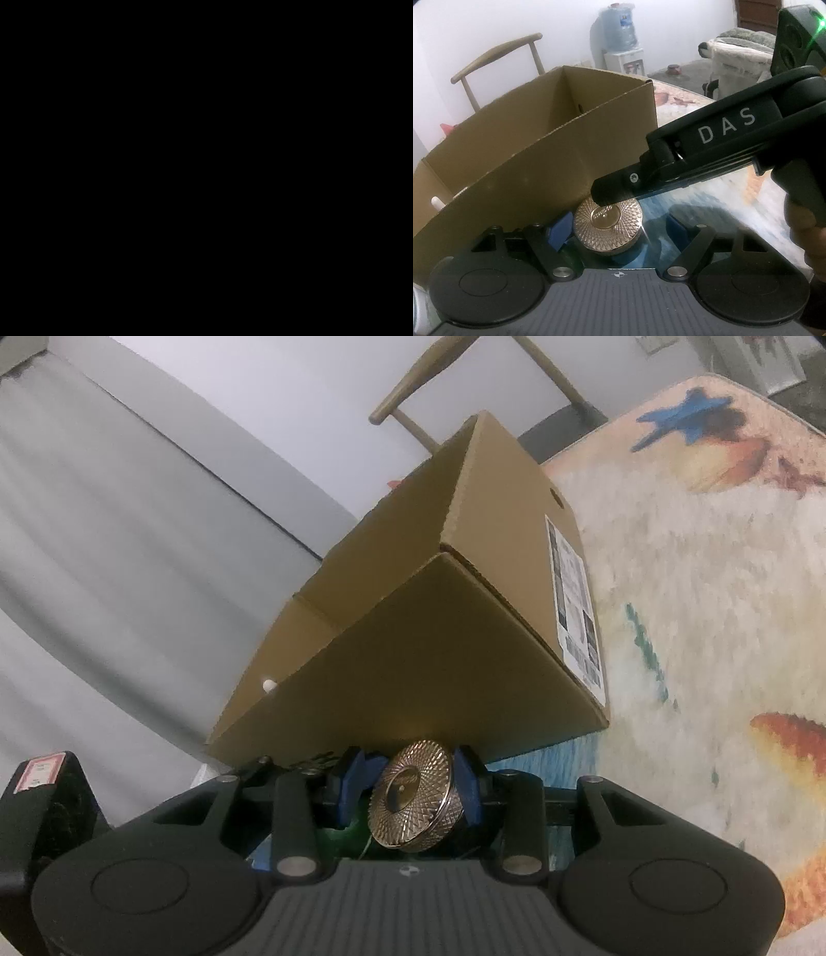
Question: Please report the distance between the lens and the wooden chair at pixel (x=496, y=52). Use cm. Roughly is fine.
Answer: 60

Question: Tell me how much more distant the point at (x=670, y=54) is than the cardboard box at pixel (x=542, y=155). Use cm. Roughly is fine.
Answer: 160

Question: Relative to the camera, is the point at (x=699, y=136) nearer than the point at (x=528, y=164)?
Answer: Yes

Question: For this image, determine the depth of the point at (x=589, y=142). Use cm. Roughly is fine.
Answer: 14

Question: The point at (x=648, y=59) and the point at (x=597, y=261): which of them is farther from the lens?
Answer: point at (x=648, y=59)

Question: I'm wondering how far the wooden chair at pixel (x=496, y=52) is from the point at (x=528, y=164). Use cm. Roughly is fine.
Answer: 87

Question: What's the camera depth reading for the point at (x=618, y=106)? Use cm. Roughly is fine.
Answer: 14

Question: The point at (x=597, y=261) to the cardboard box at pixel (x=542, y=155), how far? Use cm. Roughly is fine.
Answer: 11

